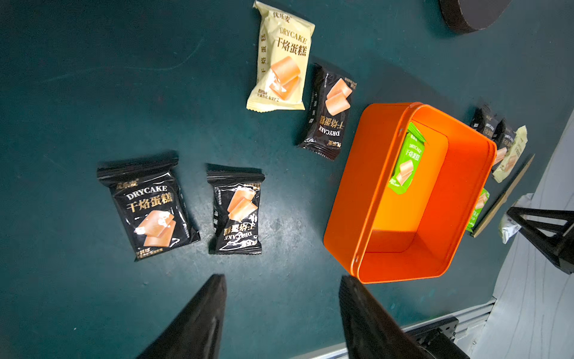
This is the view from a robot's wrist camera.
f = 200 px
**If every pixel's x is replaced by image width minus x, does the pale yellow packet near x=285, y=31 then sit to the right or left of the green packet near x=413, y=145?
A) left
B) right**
B

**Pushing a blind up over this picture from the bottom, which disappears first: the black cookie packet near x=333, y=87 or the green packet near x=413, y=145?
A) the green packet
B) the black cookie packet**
A

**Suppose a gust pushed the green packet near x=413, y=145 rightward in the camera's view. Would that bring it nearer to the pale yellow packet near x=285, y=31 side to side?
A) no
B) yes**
A

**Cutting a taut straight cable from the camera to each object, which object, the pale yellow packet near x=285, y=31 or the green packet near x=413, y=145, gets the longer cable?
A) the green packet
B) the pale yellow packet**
A

